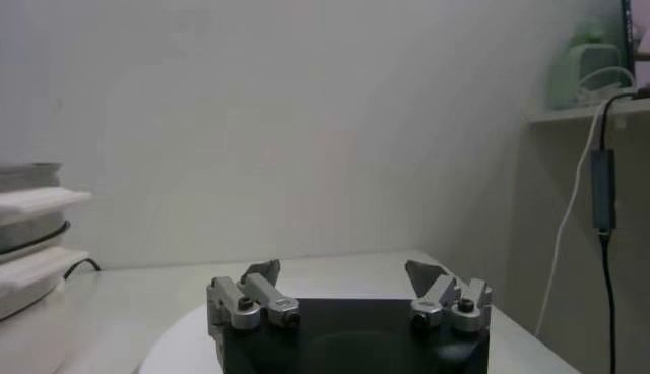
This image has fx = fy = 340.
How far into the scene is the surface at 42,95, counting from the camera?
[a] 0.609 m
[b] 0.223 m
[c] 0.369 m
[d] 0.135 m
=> [a] 0.609 m
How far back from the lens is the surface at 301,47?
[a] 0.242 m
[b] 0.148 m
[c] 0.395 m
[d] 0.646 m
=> [d] 0.646 m
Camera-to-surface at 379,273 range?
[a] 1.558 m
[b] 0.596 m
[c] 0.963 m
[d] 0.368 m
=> [b] 0.596 m
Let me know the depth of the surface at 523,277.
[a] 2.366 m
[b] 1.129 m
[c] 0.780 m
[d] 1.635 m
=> [c] 0.780 m
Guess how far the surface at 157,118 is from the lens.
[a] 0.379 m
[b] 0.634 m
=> [b] 0.634 m
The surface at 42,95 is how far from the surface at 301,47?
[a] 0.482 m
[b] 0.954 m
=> [a] 0.482 m
